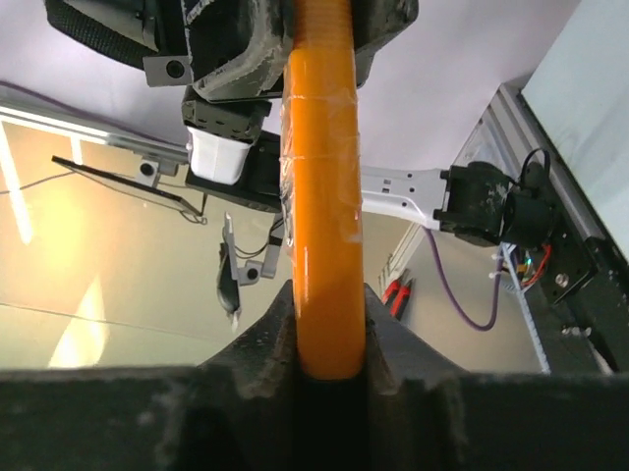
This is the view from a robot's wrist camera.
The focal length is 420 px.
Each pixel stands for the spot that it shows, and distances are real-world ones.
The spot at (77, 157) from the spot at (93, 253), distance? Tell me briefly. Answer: About 22.1 in apart.
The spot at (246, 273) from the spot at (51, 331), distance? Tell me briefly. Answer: About 47.0 in apart.
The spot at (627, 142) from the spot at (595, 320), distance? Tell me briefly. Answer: About 7.5 in apart.
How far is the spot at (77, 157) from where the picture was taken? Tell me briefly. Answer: It's 33.9 in away.
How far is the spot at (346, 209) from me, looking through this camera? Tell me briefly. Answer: It's 3.5 in away.
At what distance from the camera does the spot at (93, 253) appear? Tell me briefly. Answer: 52.6 in, roughly.
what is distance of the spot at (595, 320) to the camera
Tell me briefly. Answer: Looks like 16.3 in.
